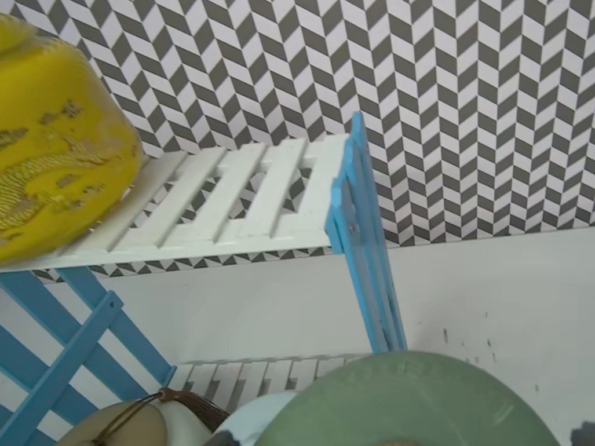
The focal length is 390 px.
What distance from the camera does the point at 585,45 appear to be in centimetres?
39.0

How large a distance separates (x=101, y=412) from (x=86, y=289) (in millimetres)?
110

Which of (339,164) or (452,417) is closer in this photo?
(452,417)

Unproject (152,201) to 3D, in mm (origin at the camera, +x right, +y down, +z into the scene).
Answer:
(-113, -16, 352)

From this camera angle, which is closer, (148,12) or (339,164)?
(339,164)

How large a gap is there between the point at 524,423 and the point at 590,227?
58.3 cm

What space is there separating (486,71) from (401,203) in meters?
0.209

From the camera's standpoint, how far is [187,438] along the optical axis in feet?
1.116

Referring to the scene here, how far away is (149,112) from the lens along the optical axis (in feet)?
1.843

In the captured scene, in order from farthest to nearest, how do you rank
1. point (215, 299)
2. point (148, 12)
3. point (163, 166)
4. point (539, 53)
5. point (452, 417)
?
point (215, 299)
point (148, 12)
point (539, 53)
point (163, 166)
point (452, 417)

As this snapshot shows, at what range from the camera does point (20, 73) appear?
223 millimetres

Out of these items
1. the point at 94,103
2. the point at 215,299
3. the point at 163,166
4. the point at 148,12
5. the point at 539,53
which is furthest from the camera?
the point at 215,299

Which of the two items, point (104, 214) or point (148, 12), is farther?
point (148, 12)

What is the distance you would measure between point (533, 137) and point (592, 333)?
9.50 inches

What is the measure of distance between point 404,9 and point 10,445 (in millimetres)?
513

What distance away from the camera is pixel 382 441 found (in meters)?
0.073

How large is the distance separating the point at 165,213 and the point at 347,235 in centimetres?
11.9

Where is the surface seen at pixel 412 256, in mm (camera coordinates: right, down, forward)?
(176, 48, 563)

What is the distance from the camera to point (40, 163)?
22.5 cm

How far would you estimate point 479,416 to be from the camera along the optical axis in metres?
0.071

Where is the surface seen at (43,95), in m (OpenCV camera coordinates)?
(-0.121, -0.059, 0.225)

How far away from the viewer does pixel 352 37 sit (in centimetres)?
44.8

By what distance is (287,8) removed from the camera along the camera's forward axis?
1.463 ft
